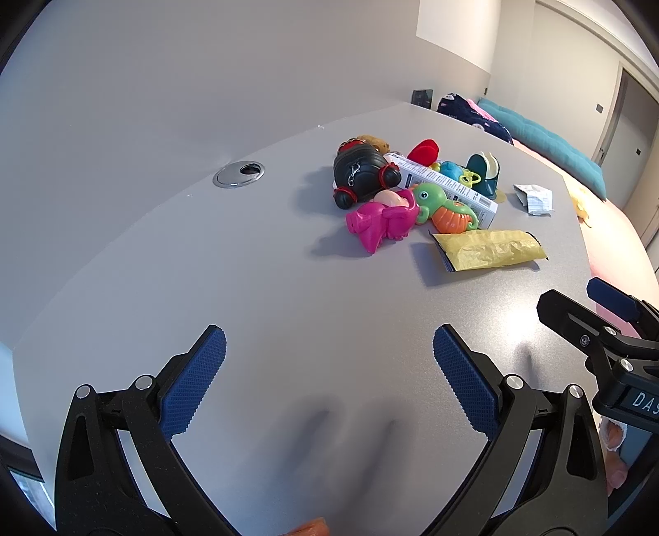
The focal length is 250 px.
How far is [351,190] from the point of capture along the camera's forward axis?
0.228 meters

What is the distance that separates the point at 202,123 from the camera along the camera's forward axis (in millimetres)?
235

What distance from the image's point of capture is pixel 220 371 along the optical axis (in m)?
0.135

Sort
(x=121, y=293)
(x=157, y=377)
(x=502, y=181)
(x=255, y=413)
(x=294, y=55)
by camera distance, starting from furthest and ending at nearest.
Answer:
(x=502, y=181) → (x=294, y=55) → (x=121, y=293) → (x=255, y=413) → (x=157, y=377)

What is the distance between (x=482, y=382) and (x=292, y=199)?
0.227 metres

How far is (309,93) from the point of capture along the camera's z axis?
1.110 feet

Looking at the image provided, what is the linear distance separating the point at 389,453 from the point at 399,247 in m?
0.159

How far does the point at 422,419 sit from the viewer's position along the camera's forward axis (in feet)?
0.395

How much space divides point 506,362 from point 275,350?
163mm

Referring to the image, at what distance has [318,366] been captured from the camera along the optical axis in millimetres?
142

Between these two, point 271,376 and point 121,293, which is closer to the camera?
point 271,376

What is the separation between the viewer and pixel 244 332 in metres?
0.153

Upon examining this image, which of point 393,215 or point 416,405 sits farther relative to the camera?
point 393,215

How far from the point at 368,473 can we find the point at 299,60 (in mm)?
451

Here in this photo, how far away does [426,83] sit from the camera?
650mm

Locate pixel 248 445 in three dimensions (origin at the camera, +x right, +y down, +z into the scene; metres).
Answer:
(-0.045, 0.100, 0.107)

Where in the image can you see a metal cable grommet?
(239, 173)

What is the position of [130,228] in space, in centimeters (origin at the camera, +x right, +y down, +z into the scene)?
(-22.3, -3.8, 21.6)
